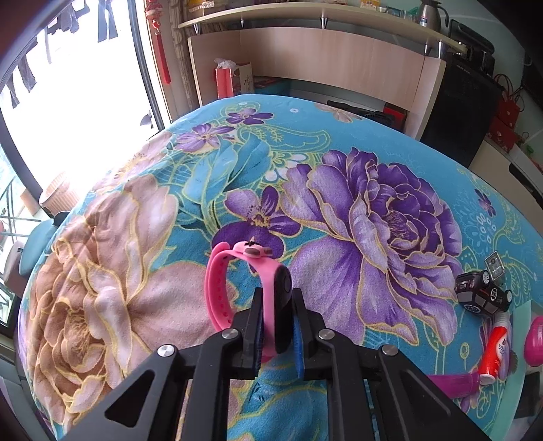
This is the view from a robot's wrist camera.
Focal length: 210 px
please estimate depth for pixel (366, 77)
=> 33.8 inches
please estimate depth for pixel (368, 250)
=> 5.7 inches
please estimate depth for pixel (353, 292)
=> 5.1 inches
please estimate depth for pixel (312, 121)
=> 10.0 inches
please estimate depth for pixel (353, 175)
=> 7.6 inches
